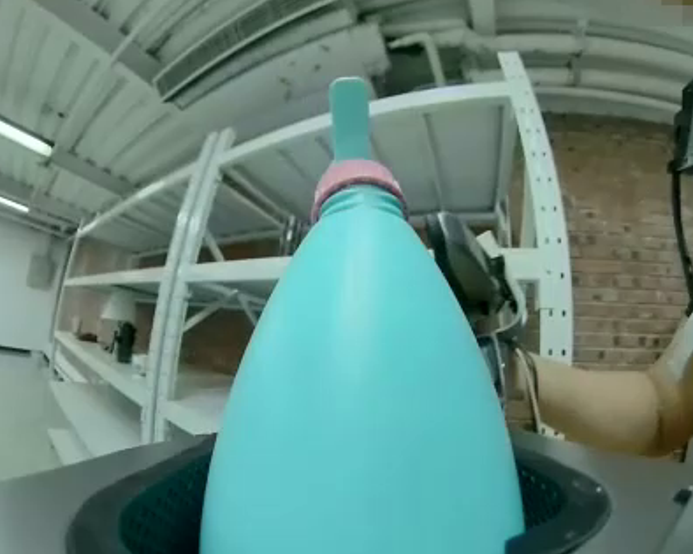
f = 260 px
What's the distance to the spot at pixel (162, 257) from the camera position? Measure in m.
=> 2.054 m
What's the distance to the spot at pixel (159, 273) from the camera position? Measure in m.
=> 0.838 m
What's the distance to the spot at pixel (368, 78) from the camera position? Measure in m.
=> 1.191 m
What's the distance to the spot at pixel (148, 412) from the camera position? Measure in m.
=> 0.673 m
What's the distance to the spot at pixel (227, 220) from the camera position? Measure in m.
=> 1.419 m
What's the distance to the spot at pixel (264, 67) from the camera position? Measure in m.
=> 1.185 m
